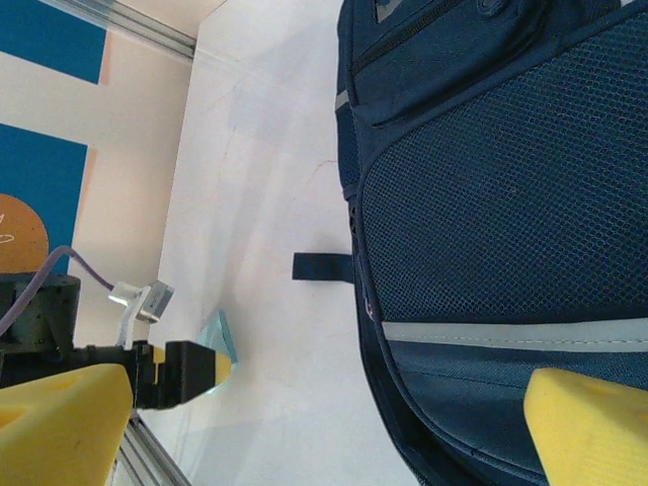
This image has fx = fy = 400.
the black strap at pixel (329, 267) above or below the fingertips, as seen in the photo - above
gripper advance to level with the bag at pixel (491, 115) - 11 centimeters
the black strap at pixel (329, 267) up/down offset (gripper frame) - down: 10 centimeters
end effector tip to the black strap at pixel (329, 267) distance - 26 centimeters
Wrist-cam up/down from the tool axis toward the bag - up
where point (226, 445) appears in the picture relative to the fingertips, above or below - below
